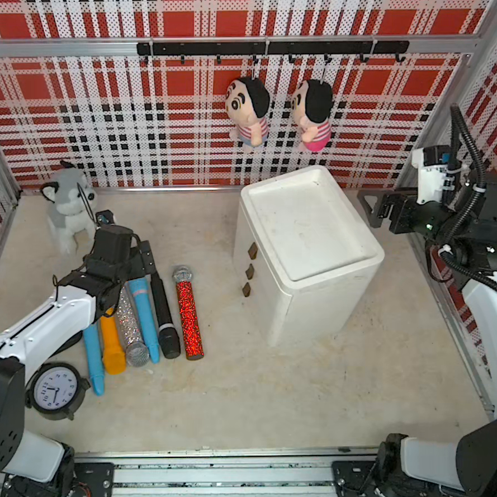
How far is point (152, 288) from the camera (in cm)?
100.2
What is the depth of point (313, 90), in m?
0.960
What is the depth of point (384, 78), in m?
1.006
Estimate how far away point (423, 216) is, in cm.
65.2
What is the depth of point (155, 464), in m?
0.782
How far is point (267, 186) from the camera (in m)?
0.892
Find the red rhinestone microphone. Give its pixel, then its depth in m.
(190, 326), 0.927 m
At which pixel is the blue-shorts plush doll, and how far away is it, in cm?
(247, 100), 93.0 cm
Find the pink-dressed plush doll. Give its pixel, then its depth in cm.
(312, 99), 95.5 cm
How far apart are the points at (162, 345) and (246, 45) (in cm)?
68.6
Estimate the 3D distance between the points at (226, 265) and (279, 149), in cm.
38.8
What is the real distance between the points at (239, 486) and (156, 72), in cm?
90.3
